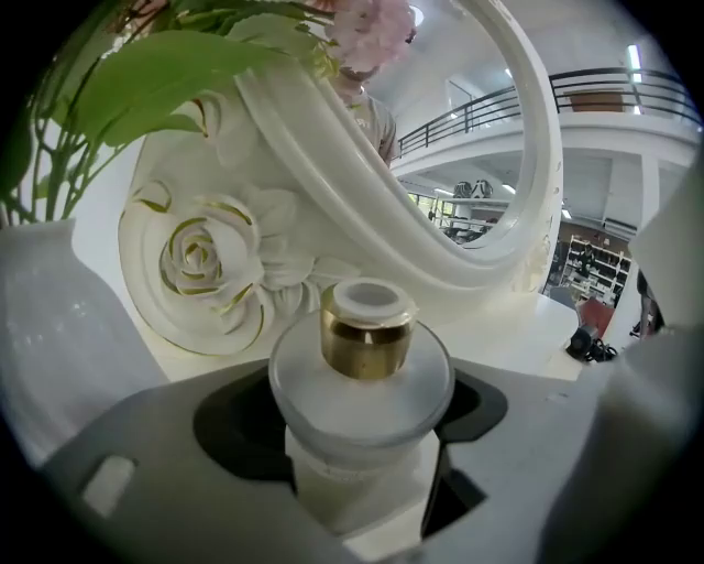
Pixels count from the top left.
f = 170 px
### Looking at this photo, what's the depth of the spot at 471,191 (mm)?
2750 mm or so.

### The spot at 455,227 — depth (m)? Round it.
3.25 m, roughly.

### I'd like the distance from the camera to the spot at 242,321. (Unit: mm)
Around 99 mm.

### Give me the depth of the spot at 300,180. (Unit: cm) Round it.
Estimated at 8 cm.

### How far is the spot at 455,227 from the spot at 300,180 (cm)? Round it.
Best guess: 407 cm.

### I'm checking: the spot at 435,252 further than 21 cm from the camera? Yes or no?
No.

